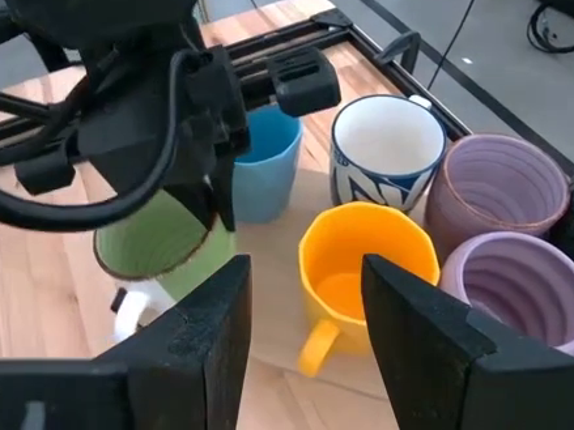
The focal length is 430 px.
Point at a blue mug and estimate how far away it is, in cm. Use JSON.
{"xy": [388, 133], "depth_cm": 32.5}
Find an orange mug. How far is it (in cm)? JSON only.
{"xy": [362, 228], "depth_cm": 31.1}
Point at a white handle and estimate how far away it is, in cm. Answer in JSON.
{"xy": [136, 299], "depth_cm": 27.2}
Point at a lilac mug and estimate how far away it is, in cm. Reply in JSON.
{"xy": [507, 273], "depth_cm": 28.5}
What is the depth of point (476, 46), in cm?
215.7
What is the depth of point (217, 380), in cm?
6.6
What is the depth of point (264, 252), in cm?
39.0
